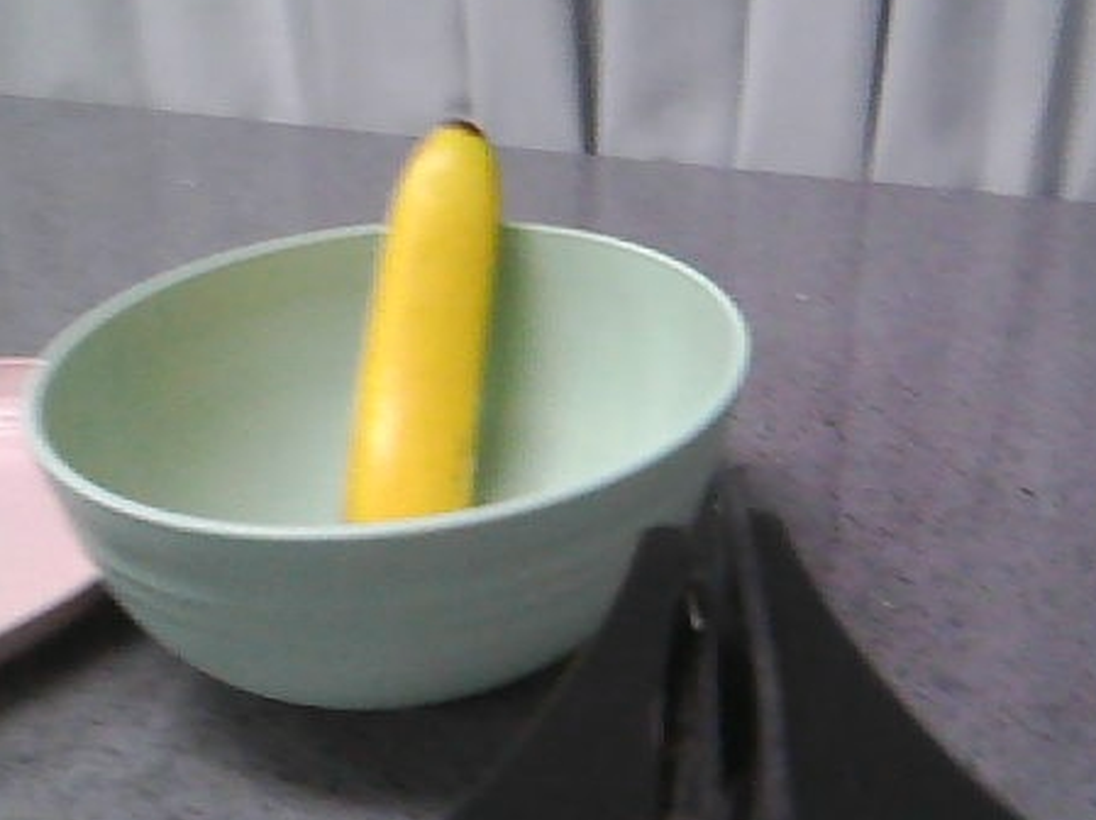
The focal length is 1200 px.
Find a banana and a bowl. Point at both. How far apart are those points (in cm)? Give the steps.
Banana: at (430, 311), depth ~ 39.1 cm
Bowl: at (191, 403), depth ~ 39.4 cm
Offset across the image ~ 8.4 cm
Depth offset = 39.4 - 39.1 = 0.3 cm
Distance = sqrt(offset across the image**2 + depth offset**2) = sqrt(8.4**2 + 0.3**2) = 8.4 cm
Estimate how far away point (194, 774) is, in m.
0.325
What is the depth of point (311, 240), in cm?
42.8
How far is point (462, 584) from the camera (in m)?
0.277
